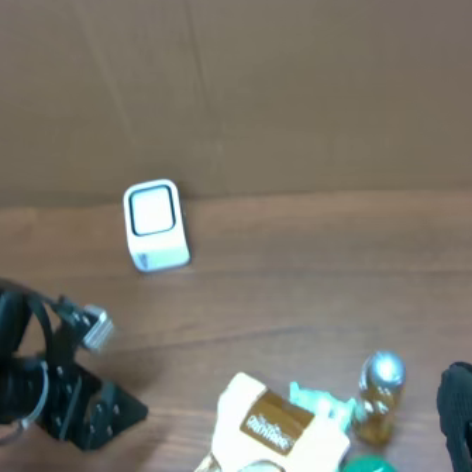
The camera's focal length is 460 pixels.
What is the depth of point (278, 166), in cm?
77.1
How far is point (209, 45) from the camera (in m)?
0.614
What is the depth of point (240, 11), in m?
0.573
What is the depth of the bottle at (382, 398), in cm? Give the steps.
Real span ≈ 3.7 cm
Opposite edges: (359, 393), (397, 402)
Span in the image = √((397 − 359)² + (402 − 393)²) = 39 px
Depth = focal length × real span ÷ span in the image = 460 × 3.7 ÷ 39 = 43.6 cm
